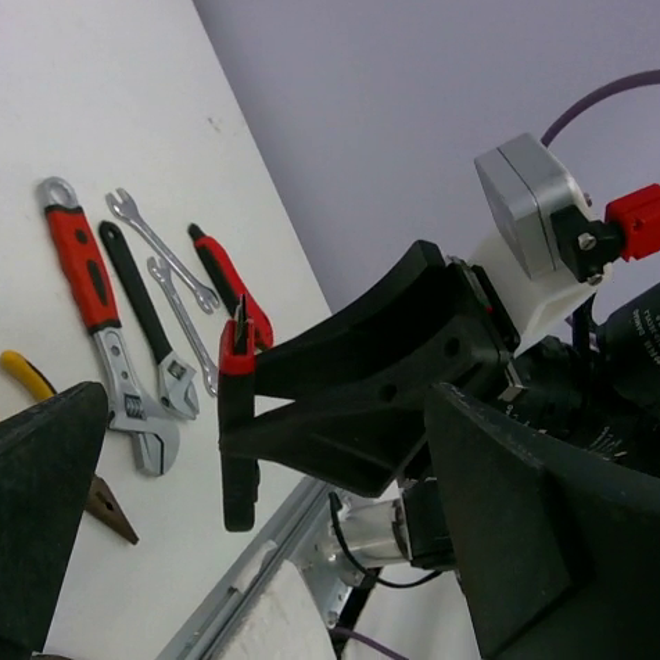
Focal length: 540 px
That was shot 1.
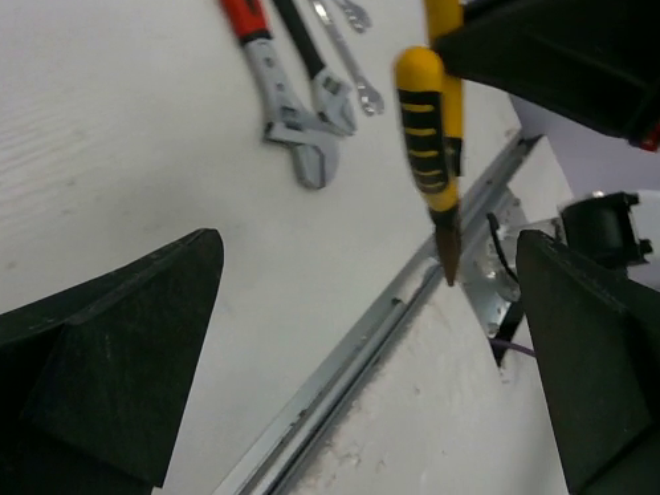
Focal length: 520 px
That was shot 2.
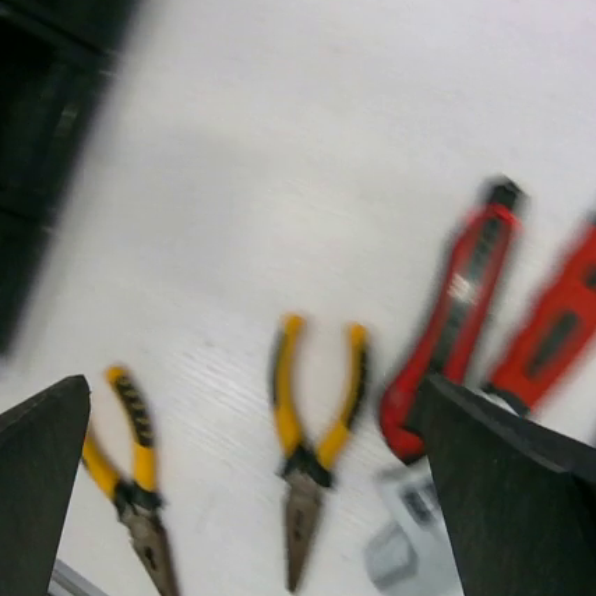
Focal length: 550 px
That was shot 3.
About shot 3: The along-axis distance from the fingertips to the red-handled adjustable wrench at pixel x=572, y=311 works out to 9.5 centimetres.
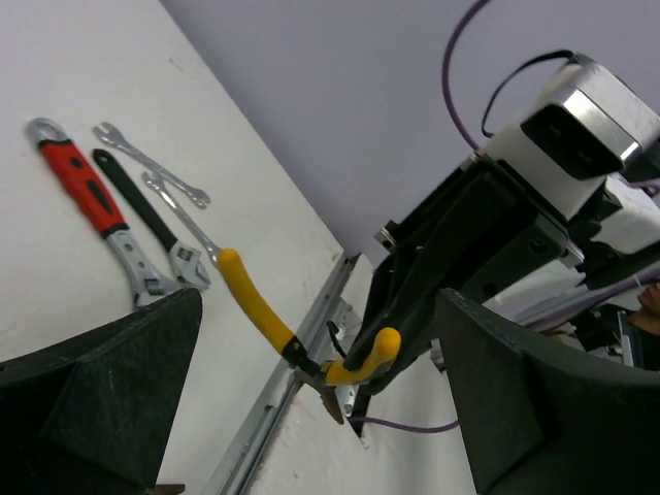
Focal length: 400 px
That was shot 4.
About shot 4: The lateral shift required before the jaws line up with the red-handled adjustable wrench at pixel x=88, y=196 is 22.6 centimetres to the left.
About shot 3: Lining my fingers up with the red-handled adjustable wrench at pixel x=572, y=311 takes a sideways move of 15.9 centimetres to the right.
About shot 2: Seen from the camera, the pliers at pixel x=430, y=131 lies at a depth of 15.6 centimetres.
